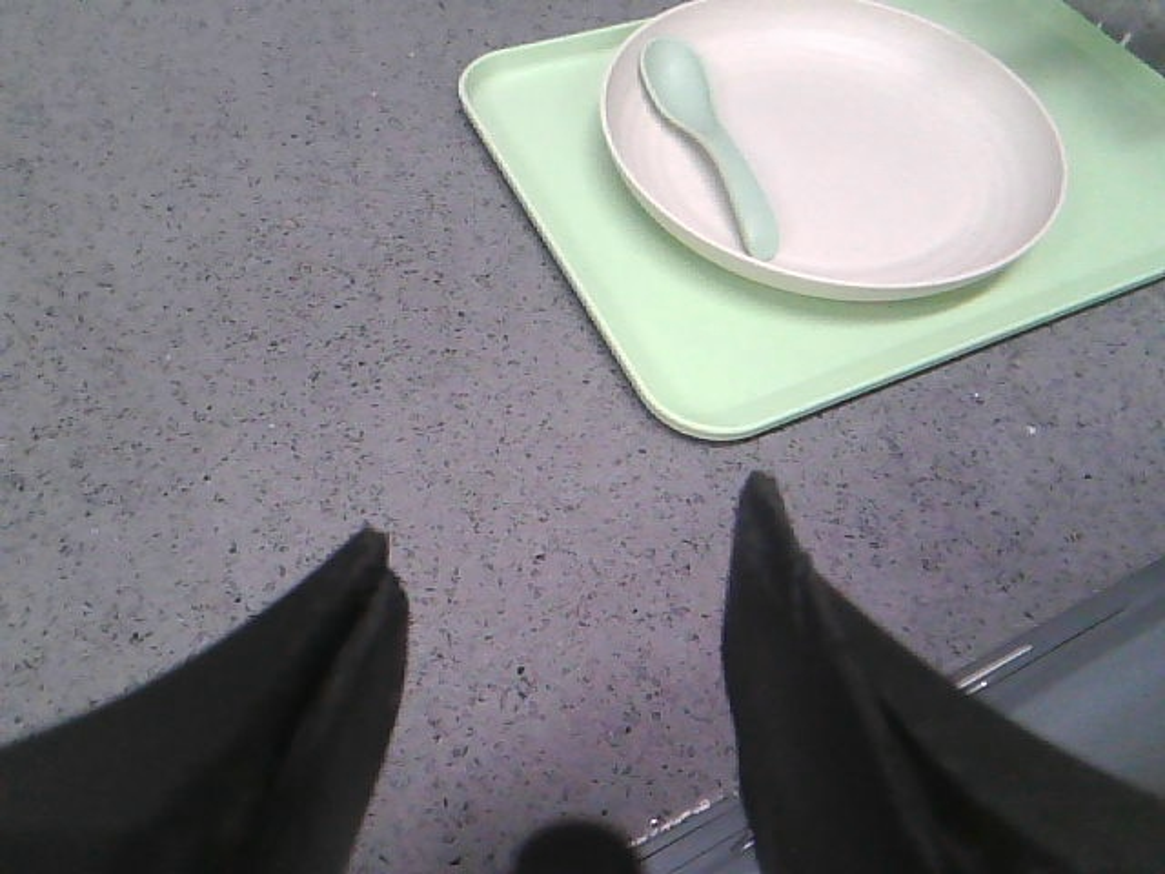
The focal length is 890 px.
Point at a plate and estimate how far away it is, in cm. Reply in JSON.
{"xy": [907, 159], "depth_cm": 46.1}
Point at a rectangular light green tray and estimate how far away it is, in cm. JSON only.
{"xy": [730, 355], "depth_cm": 38.0}
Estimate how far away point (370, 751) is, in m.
0.099
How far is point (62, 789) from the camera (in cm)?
6.1
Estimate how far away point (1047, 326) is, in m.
0.404
